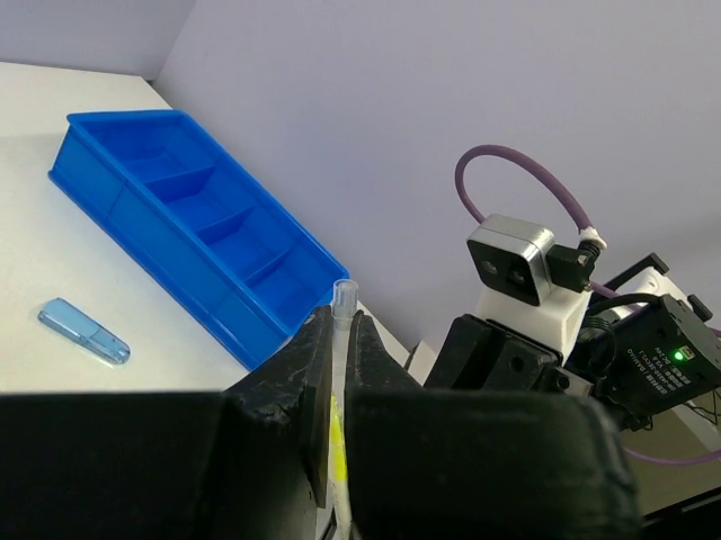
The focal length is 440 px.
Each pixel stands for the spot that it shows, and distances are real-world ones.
how far apart the spot at (32, 42) and the spot at (517, 244)
71.4 cm

What is the depth value of the spot at (32, 42)?
59.7 cm from the camera.

Where along the depth axis is the spot at (80, 80), counting from the camera?
That's 66.7 cm.

Is the spot at (660, 174) more remote from the camera than the spot at (97, 431)?
Yes

Is the spot at (517, 244) at a shallower depth than the spot at (670, 194)?
Yes

24 cm — is the spot at (29, 155) closer than that to the camera?
No

Distance between the spot at (660, 174) and the spot at (97, 431) please
~75.8 cm

